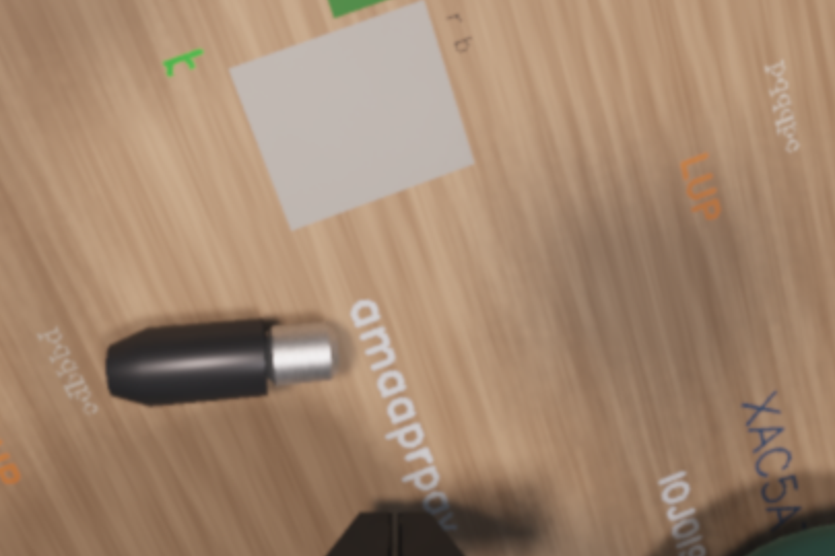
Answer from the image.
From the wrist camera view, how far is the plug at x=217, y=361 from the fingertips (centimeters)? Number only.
5.2

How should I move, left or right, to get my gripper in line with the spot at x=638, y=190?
right

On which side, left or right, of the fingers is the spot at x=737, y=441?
right

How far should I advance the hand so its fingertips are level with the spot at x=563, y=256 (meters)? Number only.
0.016

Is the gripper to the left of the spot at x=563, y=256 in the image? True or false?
true

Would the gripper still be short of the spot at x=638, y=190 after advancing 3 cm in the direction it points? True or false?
false

